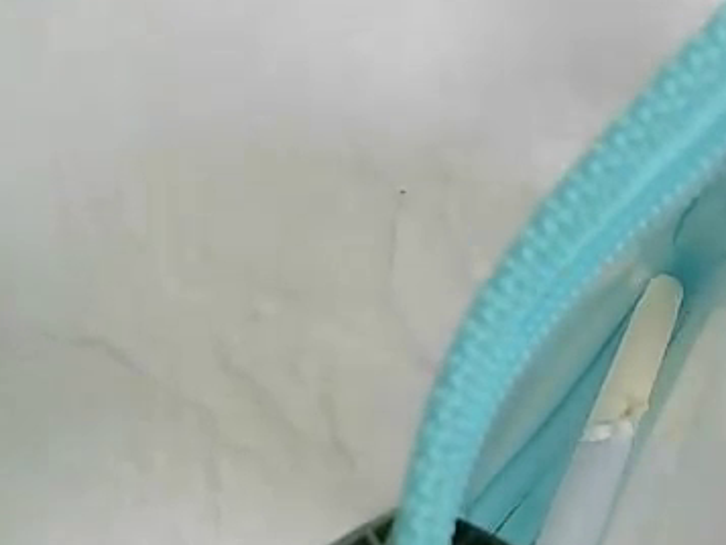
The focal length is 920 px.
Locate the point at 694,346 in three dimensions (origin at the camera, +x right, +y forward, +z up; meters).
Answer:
(0.104, 0.280, -0.023)

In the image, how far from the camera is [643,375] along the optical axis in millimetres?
279

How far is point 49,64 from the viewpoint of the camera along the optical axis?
0.329 meters

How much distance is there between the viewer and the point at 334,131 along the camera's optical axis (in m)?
0.309

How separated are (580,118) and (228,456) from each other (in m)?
0.157

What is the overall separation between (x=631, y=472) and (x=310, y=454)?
102 millimetres

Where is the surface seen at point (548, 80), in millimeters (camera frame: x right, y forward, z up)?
(60, 300, 62)

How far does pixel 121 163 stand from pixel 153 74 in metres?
0.032

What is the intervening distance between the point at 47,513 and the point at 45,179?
10.9 cm

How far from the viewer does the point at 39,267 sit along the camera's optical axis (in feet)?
1.044

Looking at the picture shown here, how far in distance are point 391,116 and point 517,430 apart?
0.366 ft

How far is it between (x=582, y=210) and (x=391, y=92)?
19.8 centimetres

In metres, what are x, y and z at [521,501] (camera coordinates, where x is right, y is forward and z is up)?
(0.046, 0.264, -0.067)

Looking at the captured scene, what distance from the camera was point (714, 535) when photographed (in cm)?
27.0

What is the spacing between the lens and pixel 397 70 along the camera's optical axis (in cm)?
30.9

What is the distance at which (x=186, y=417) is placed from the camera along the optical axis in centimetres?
30.2

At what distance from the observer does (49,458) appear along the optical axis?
12.08 inches

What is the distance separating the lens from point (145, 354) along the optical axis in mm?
307
